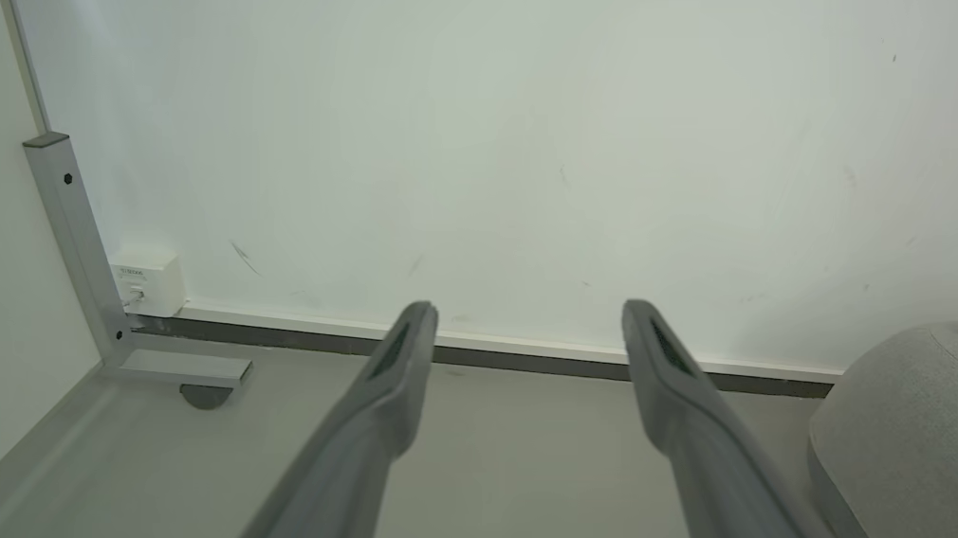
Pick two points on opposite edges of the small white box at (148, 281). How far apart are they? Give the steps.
Physical size ≈ 10.7 cm
Endpoints: (140, 247), (156, 315)
Size in pixels = √((156 - 140)² + (315 - 247)²) = 70 px
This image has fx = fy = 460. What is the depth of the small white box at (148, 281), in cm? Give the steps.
Depth = focal length · physical size / size in pixels = 460 · 10.7 / 70 = 70.3 cm
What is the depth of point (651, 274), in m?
0.746
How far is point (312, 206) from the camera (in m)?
0.670
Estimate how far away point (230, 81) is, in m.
0.582
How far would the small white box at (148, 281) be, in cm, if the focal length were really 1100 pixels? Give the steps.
Depth = focal length · physical size / size in pixels = 1100 · 10.7 / 70 = 168.1 cm
